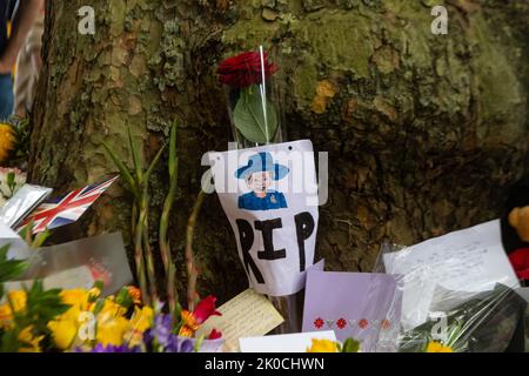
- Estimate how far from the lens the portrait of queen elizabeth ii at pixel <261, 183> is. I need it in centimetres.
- 162 cm
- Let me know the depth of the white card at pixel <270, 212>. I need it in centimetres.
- 162 cm
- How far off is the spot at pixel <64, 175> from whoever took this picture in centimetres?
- 184 cm
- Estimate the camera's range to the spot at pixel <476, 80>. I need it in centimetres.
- 168 cm
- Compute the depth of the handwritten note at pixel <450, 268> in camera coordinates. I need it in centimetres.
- 168 cm
